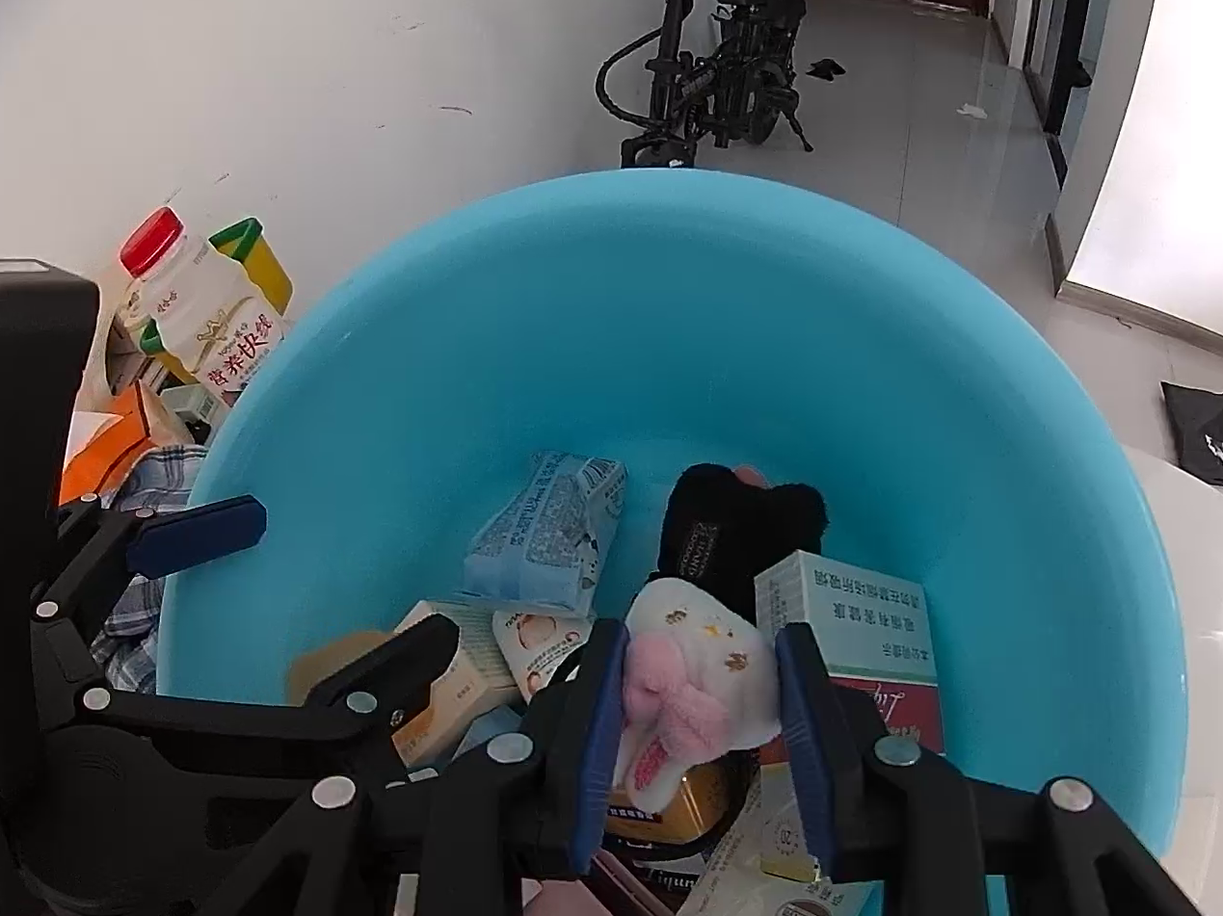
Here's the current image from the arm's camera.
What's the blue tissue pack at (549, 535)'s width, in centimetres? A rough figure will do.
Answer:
I'd estimate 4 centimetres.
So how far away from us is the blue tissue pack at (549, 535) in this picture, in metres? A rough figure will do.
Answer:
Roughly 0.19 metres from the viewpoint.
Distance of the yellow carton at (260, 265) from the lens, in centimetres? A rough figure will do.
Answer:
It's about 38 centimetres away.
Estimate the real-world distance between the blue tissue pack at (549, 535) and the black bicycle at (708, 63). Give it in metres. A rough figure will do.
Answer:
Estimated: 1.32 metres.
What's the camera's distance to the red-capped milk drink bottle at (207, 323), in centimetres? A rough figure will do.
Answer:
Looks like 23 centimetres.
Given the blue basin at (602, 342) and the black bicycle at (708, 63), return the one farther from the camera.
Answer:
The black bicycle sits farther back.
